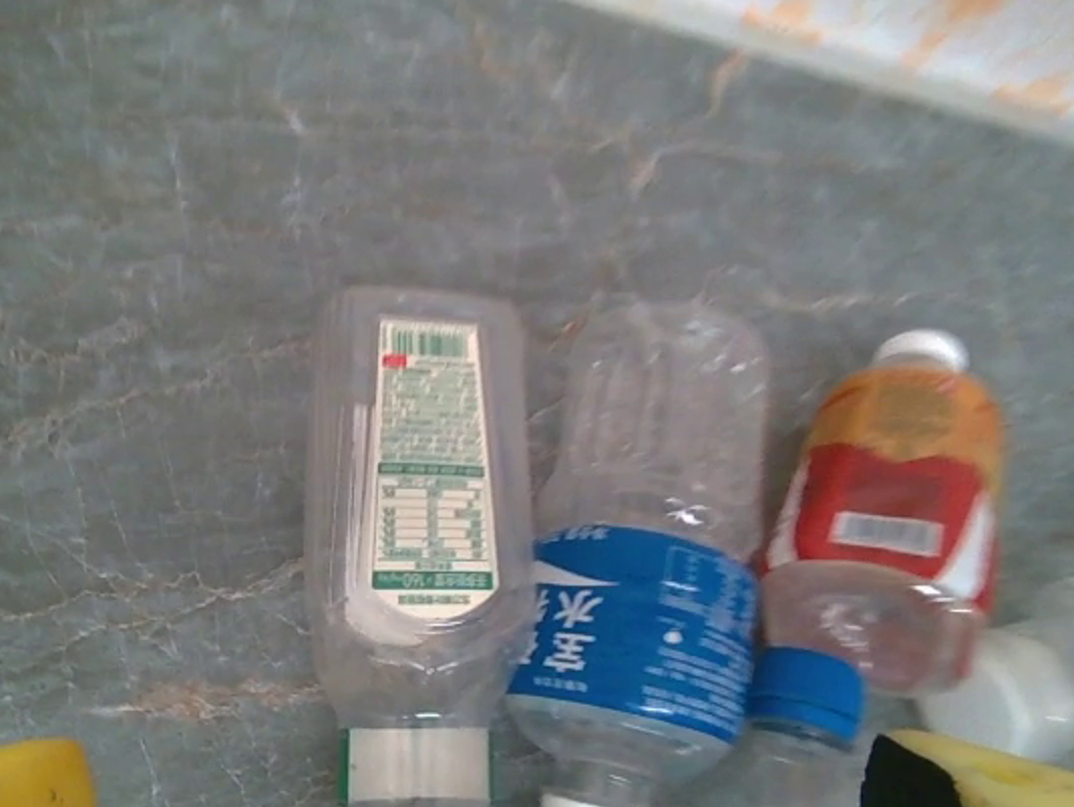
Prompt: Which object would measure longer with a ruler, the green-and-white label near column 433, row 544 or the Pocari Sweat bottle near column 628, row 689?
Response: Pocari Sweat bottle

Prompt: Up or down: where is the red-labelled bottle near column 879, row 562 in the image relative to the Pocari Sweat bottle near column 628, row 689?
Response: up

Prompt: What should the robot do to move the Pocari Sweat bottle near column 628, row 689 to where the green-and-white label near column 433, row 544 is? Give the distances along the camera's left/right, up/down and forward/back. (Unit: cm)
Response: left 4.6, up 3.4, forward 0.2

